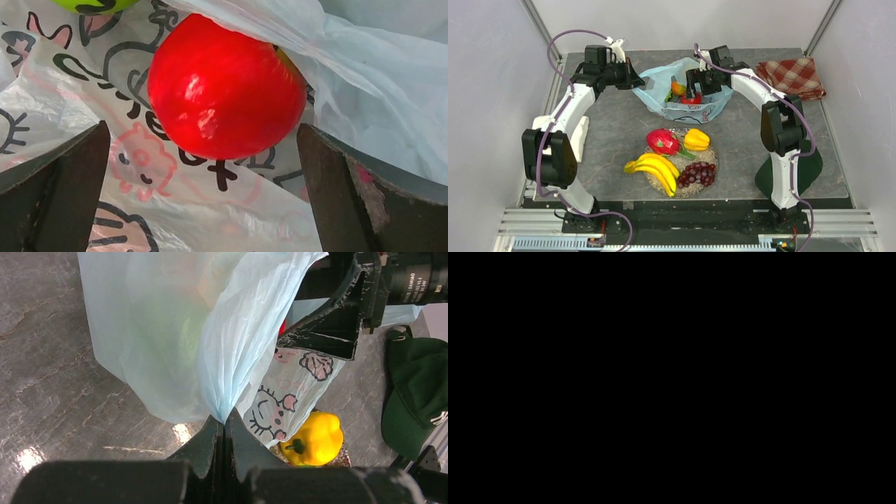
- L/R offset to the red apple at pixel [226, 89] from the tips?
- 1.0 centimetres to the right, approximately.
- How far does the arm still need to advance before the fingertips are even with the red apple at pixel [226, 89]?
- Around 1.3 centimetres to go.
